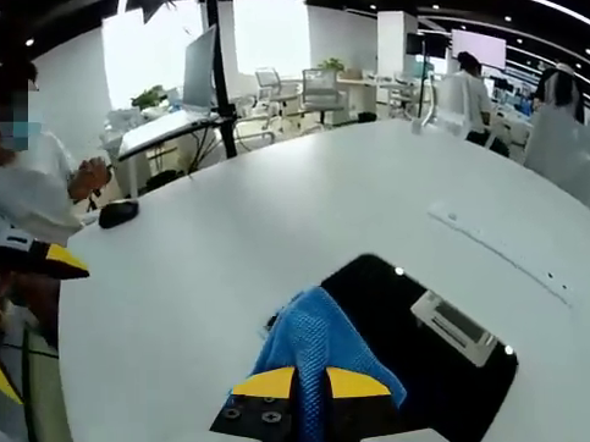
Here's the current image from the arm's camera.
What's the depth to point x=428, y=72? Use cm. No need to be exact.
Somewhere near 174 centimetres.
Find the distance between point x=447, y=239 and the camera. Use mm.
Roughly 346 millimetres from the viewpoint.
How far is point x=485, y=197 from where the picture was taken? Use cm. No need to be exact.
I'd say 46 centimetres.
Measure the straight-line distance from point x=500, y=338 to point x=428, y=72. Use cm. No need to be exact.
Roughly 229 centimetres in a straight line.
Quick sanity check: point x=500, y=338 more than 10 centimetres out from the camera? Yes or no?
Yes
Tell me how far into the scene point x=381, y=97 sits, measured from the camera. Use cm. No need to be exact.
About 438 centimetres from the camera.
